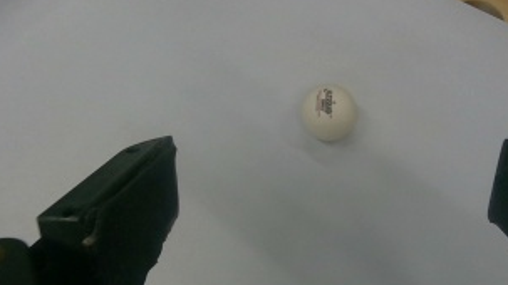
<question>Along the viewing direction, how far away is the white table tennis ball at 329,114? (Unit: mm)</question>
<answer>The white table tennis ball at 329,114 is at a depth of 241 millimetres.</answer>
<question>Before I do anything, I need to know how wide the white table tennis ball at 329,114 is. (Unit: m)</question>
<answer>The real-world width of the white table tennis ball at 329,114 is close to 0.04 metres.</answer>
